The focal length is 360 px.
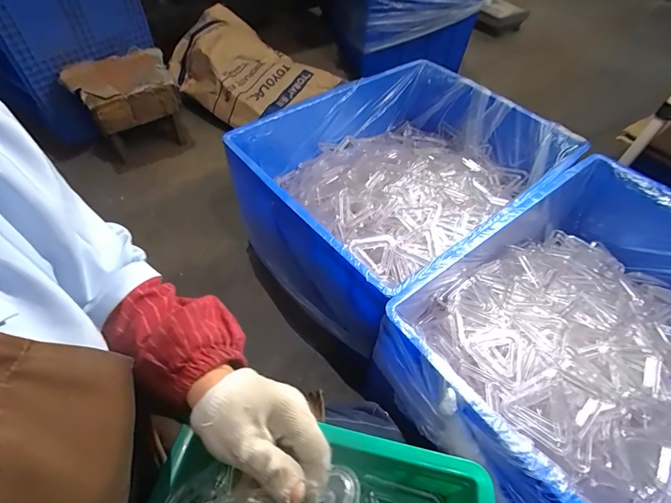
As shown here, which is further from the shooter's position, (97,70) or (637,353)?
(97,70)

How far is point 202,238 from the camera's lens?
120.3 cm

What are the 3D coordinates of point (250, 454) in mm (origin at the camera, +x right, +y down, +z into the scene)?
(-57, 135, 239)

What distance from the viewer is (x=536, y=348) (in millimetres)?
595

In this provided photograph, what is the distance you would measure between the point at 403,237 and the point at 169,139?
1208mm

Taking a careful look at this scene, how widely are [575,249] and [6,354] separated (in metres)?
1.078

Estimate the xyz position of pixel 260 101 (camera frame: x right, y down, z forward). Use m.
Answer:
(-0.321, -0.638, 1.510)

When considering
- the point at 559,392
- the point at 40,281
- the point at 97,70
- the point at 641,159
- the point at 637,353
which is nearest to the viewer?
the point at 40,281

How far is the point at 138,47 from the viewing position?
1.444m

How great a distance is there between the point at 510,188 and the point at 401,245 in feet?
1.571

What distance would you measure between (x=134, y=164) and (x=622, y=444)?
1637 mm

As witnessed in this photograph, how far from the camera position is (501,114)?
3.381 ft

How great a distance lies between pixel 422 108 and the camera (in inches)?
48.33

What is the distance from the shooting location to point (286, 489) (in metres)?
0.225

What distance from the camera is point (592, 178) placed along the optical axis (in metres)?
0.857

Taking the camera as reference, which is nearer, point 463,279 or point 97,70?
point 463,279

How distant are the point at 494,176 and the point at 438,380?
709 millimetres

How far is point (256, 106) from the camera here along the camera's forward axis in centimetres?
149.0

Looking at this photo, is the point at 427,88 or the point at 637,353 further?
the point at 427,88

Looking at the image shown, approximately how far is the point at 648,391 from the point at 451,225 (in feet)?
1.394

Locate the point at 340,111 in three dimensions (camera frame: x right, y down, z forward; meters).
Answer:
(0.015, -0.418, 1.057)

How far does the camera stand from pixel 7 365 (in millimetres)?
167

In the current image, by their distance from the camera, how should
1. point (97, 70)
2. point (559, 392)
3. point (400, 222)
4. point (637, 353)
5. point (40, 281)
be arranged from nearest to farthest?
1. point (40, 281)
2. point (559, 392)
3. point (637, 353)
4. point (400, 222)
5. point (97, 70)
